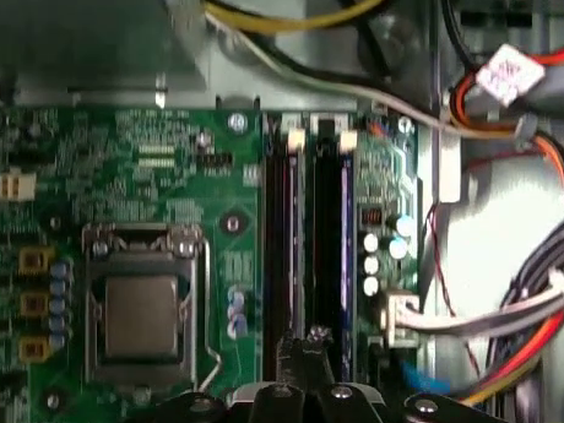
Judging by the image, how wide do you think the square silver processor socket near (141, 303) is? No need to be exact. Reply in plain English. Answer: My estimate is 3 centimetres.
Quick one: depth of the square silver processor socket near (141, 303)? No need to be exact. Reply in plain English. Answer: Its depth is about 20 centimetres.
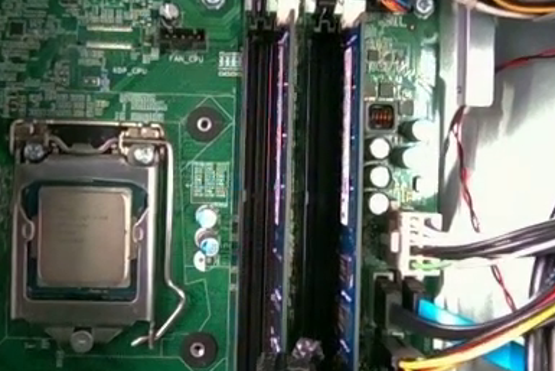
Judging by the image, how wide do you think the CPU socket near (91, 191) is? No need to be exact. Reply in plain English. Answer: My estimate is 5 centimetres.
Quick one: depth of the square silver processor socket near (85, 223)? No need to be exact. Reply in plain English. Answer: Its depth is about 18 centimetres.
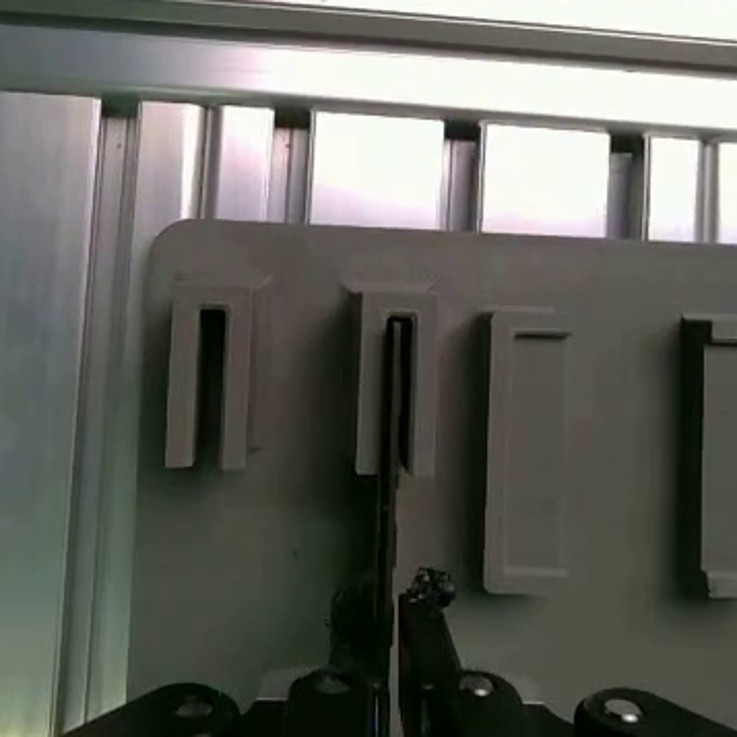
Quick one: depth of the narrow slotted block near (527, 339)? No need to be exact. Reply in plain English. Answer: Its depth is about 17 centimetres.
